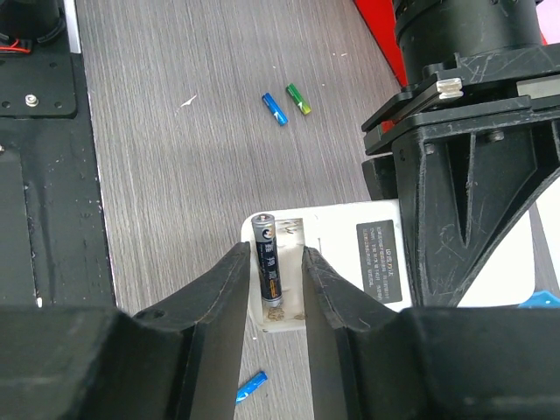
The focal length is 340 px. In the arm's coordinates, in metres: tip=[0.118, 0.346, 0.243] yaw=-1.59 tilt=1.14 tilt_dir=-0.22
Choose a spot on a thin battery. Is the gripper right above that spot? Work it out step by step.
Thin battery: pixel (263, 222)
Going straight down, the gripper lands at: (274, 251)
Error right in the image ≈ -0.008 m
Error up in the image ≈ 0.011 m
Image right, in the arm's axes = (cos(yaw), sin(yaw)) = (cos(-1.59), sin(-1.59)) = (-0.019, -1.000)
Image up, in the arm's axes = (-sin(yaw), cos(yaw)) = (1.000, -0.019)
Move = error right × image right + error up × image up = -0.008 × (-0.019, -1.000) + 0.011 × (1.000, -0.019) = (0.011, 0.008) m
Target = tip + move = (0.118, 0.346) + (0.011, 0.008) = (0.129, 0.354) m
Length of the move = √(0.011² + 0.008²) = 0.014 m
Lined up (within 0.02 m)? 0.014 < 0.02, so yes
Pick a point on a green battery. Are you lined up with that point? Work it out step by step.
Green battery: pixel (292, 91)
Going straight down, the gripper lands at: (274, 251)
Error right in the image ≈ 0.108 m
Error up in the image ≈ 0.226 m
Image right, in the arm's axes = (cos(yaw), sin(yaw)) = (cos(-1.59), sin(-1.59)) = (-0.019, -1.000)
Image up, in the arm's axes = (-sin(yaw), cos(yaw)) = (1.000, -0.019)
Move = error right × image right + error up × image up = 0.108 × (-0.019, -1.000) + 0.226 × (1.000, -0.019) = (0.224, -0.112) m
Target = tip + move = (0.118, 0.346) + (0.224, -0.112) = (0.342, 0.234) m
Length of the move = √(0.224² + (-0.112)²) = 0.250 m
Lined up (within 0.02 m)? 0.250 ≥ 0.02, so no
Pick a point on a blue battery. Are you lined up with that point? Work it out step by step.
Blue battery: pixel (281, 117)
Going straight down, the gripper lands at: (274, 251)
Error right in the image ≈ 0.092 m
Error up in the image ≈ 0.187 m
Image right, in the arm's axes = (cos(yaw), sin(yaw)) = (cos(-1.59), sin(-1.59)) = (-0.019, -1.000)
Image up, in the arm's axes = (-sin(yaw), cos(yaw)) = (1.000, -0.019)
Move = error right × image right + error up × image up = 0.092 × (-0.019, -1.000) + 0.187 × (1.000, -0.019) = (0.185, -0.096) m
Target = tip + move = (0.118, 0.346) + (0.185, -0.096) = (0.303, 0.250) m
Length of the move = √(0.185² + (-0.096)²) = 0.208 m
Lined up (within 0.02 m)? 0.208 ≥ 0.02, so no
